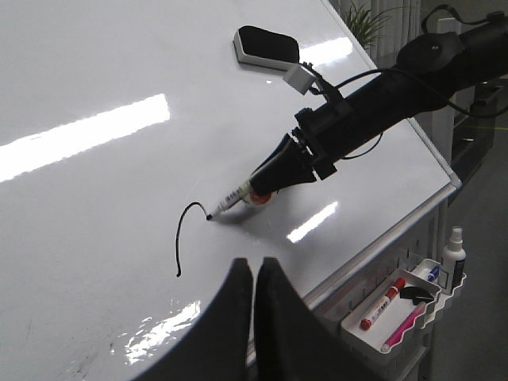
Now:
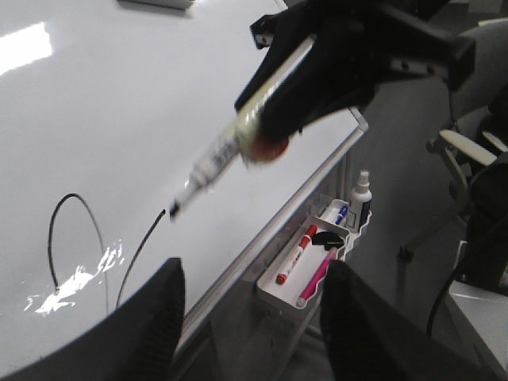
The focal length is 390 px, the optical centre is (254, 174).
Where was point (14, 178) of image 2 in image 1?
[157, 187]
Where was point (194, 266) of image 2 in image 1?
hidden
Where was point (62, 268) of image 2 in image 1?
[182, 260]
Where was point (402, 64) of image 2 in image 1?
moved
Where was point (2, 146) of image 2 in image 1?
[152, 164]
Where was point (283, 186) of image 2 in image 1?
[370, 227]
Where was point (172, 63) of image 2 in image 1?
[277, 115]
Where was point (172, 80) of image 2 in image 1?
[276, 128]
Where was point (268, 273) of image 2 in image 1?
[353, 316]
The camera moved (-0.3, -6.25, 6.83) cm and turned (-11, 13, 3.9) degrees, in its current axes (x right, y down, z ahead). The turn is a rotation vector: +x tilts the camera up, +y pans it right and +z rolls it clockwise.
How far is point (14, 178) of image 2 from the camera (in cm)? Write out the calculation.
Same point in image 1: (157, 187)
Lens distortion: small
Corrected for the turn = (157, 187) rotated by (11, -13, -3.9) degrees = (52, 120)
Shift in y = 120 - 178 = -58 px
Pixels from centre = 120 - 174 = -54 px
Depth = (focal length * move down - pixels from centre * move ahead) / shift = (390 * (-6.25) - (-54) * 6.83) / (-58) = (-2437.5 - (-368.82)) / (-58) = -2068.68 / (-58) = 35.7 cm
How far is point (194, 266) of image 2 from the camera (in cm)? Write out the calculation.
Same point in image 1: hidden, so can't triangulate
Depth by eye ~ 42.7 cm
